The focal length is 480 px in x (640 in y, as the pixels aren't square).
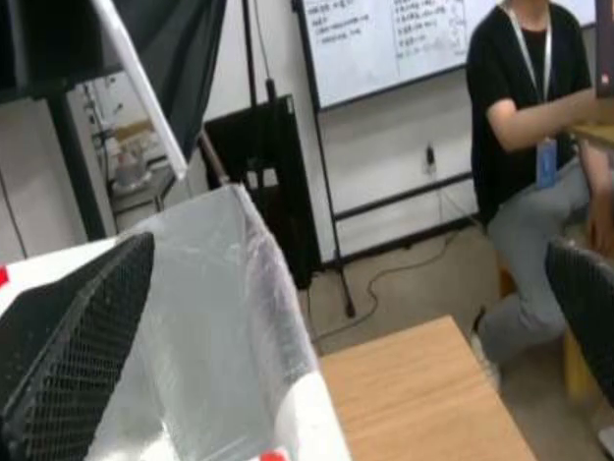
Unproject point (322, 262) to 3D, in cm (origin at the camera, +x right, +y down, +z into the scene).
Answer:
(10.2, 15.4, 295.9)

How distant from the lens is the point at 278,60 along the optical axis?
2.54m

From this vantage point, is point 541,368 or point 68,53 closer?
point 68,53

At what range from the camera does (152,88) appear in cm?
116.3

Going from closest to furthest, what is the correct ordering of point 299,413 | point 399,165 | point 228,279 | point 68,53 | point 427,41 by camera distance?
point 299,413 < point 228,279 < point 68,53 < point 427,41 < point 399,165

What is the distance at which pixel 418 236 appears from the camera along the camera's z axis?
2.94 m

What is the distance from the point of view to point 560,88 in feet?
5.09

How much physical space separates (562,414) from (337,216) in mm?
1516

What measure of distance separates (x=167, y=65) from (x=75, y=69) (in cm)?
22.9

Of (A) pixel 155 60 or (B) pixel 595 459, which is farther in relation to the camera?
(B) pixel 595 459

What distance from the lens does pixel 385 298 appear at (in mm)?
2520

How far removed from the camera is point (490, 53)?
1523mm

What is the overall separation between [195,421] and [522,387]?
1622 mm

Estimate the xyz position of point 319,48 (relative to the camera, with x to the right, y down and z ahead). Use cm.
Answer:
(6.6, -66.2, 232.2)

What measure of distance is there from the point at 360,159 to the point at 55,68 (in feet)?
6.38

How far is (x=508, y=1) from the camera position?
1.55 m

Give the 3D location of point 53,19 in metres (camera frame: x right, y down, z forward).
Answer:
(-0.597, -0.373, 1.118)

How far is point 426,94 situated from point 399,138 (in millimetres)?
240

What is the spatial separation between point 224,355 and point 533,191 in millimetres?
1443

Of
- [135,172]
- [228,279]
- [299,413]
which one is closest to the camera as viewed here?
[299,413]

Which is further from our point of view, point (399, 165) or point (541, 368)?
point (399, 165)

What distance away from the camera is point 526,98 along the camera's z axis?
59.15 inches

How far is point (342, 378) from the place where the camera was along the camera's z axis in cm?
68.5
